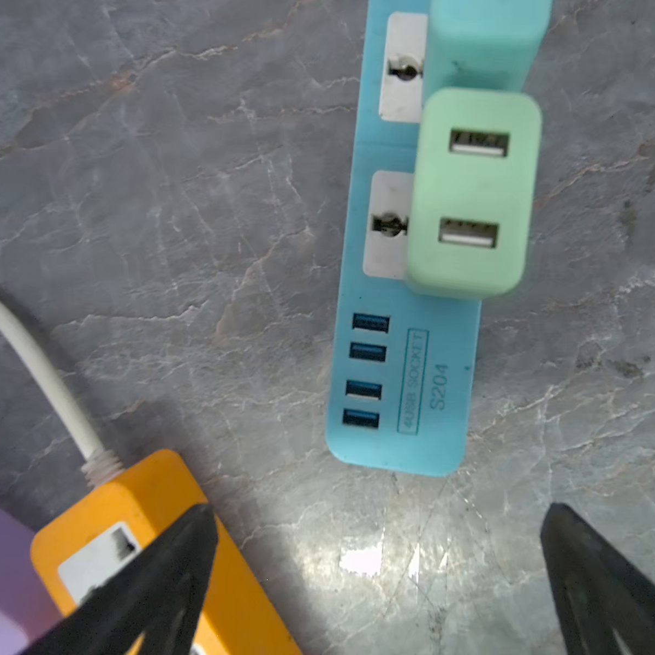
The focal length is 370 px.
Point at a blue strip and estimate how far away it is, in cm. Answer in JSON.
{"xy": [407, 391], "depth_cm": 12.6}
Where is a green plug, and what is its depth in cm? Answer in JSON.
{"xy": [471, 192], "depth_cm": 7.8}
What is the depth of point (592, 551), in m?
0.08
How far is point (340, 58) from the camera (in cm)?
15.7
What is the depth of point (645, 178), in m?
0.15
